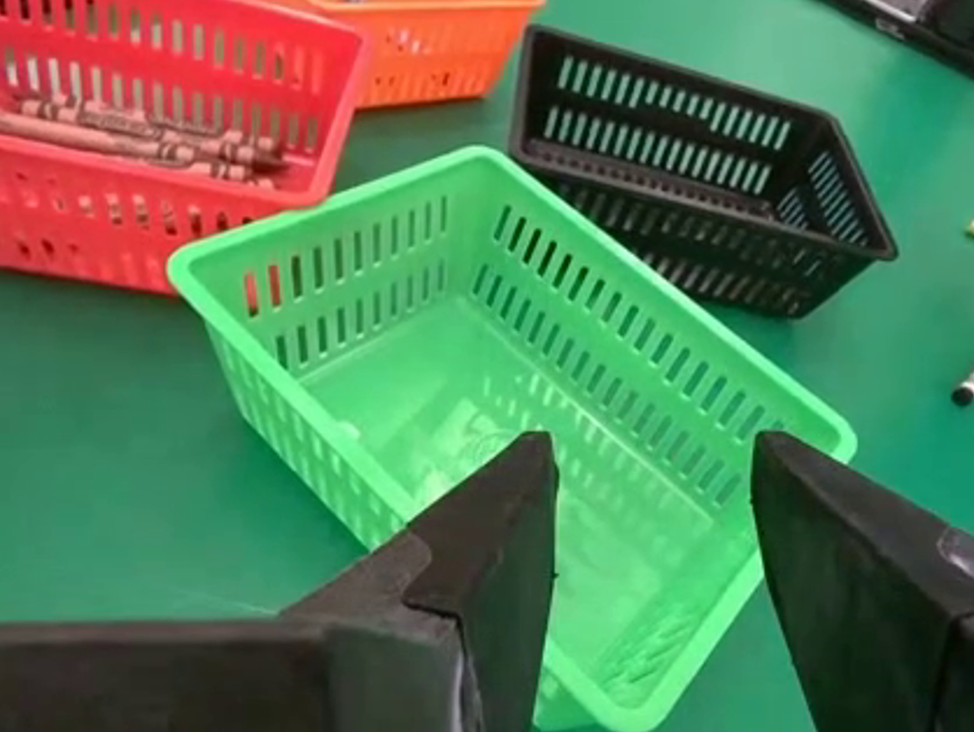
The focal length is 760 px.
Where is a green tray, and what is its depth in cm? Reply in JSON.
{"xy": [534, 381], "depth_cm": 26.3}
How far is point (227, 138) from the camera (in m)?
0.289
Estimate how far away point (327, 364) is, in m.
0.241
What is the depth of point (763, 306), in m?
0.327
